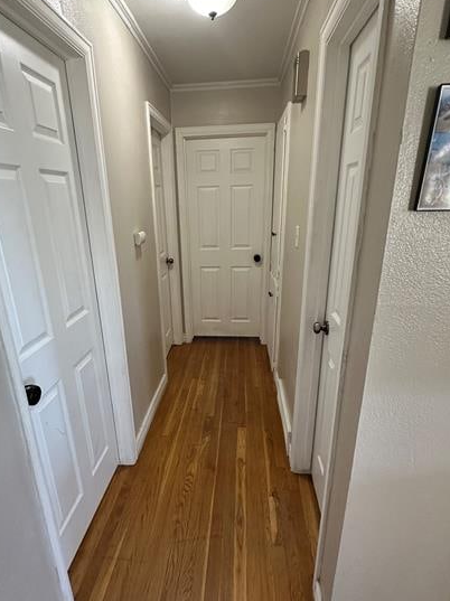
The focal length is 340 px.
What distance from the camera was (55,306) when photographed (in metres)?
1.26

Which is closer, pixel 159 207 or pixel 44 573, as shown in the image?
pixel 44 573

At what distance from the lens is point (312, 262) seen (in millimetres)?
1611

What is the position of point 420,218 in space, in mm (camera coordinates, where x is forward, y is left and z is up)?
(757, -405, 167)

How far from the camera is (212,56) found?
2.46 metres

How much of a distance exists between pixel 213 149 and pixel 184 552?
9.87ft

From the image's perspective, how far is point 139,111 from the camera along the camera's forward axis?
2141 millimetres

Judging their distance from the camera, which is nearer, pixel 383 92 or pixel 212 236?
pixel 383 92

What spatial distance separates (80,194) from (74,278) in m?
0.37

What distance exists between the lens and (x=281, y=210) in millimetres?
2614

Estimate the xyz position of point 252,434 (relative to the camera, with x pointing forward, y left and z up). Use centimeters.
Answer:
(218, -17, -88)

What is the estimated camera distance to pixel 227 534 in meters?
1.50

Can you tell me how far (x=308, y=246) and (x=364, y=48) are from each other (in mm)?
711

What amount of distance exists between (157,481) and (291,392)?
0.95 meters

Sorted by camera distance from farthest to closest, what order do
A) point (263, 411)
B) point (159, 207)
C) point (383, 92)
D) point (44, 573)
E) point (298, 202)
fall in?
point (159, 207)
point (263, 411)
point (298, 202)
point (44, 573)
point (383, 92)

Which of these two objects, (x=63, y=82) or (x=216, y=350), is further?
(x=216, y=350)

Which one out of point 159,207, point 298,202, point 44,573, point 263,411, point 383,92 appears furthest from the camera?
point 159,207

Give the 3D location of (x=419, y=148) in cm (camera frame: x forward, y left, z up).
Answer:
(73, -38, 30)

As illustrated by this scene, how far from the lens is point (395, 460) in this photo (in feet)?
3.00

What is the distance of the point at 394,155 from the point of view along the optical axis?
0.75m

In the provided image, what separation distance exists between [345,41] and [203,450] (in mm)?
2077

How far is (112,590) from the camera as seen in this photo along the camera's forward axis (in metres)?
1.25

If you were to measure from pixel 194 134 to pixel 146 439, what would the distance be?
2550mm
